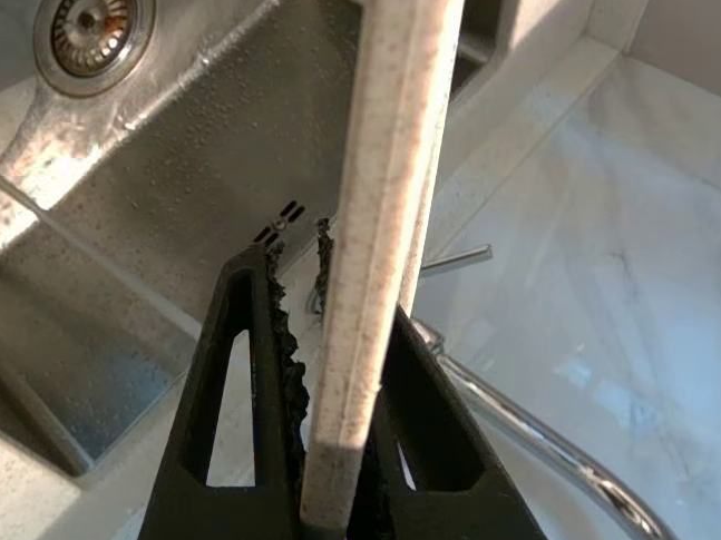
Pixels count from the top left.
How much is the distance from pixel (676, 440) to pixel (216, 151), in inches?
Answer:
Estimated: 17.2 inches.
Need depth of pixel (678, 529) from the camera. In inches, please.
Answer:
About 22.6 inches.
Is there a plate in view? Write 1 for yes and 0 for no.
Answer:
0
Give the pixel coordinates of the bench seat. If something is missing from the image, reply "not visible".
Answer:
not visible
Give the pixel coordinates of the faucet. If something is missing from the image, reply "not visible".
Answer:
(617, 496)
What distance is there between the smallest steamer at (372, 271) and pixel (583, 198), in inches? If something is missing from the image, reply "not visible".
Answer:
not visible
